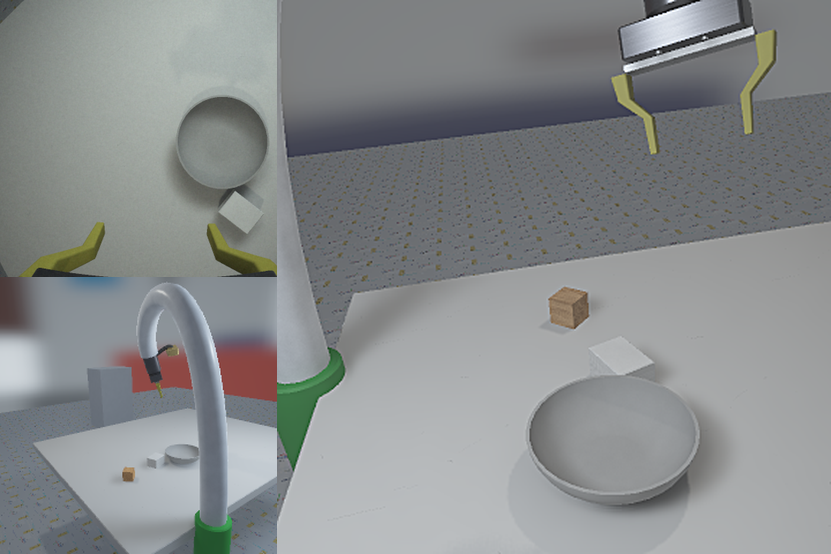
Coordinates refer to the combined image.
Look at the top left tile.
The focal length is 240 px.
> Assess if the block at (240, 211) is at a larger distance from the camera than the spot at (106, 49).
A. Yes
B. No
B. No
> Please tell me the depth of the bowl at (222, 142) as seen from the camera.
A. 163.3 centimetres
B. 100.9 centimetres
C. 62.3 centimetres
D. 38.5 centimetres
D. 38.5 centimetres
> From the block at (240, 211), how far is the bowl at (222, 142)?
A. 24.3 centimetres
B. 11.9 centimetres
B. 11.9 centimetres
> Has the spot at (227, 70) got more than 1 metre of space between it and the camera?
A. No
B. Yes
A. No
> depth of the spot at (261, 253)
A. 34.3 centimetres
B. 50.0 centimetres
A. 34.3 centimetres
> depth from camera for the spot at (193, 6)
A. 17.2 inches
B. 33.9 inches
A. 17.2 inches
